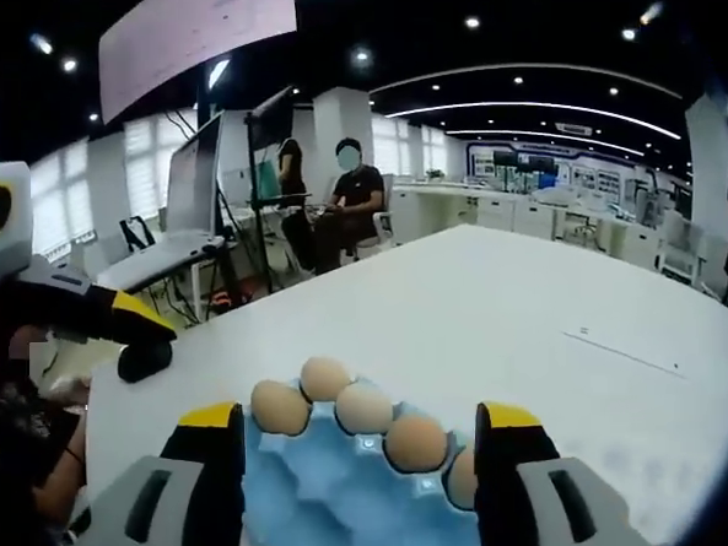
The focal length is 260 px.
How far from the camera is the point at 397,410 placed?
16.4 cm

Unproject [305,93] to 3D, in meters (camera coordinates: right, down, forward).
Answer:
(-1.026, -3.228, 3.743)

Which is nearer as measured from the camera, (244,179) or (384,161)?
(244,179)

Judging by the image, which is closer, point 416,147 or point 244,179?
point 244,179

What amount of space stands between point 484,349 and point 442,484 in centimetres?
19.9

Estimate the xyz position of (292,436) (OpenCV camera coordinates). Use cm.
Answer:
(-5.3, 12.1, 16.0)

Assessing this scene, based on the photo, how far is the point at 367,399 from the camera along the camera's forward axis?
0.559 ft

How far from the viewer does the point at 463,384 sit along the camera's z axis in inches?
9.17

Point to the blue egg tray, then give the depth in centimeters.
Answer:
[355, 498], 11.0 centimeters

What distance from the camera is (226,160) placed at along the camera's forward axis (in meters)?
3.590

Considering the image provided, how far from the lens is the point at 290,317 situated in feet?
1.269

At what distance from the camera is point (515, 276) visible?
477mm

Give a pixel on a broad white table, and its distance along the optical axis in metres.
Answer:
(551, 325), 0.304 metres

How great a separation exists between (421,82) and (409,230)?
9.625 feet

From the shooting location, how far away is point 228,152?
11.795 feet

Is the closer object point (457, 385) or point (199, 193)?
point (457, 385)

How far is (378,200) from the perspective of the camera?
1922 mm

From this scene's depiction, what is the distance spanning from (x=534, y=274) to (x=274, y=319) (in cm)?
52.9

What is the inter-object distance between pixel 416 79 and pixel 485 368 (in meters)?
4.532
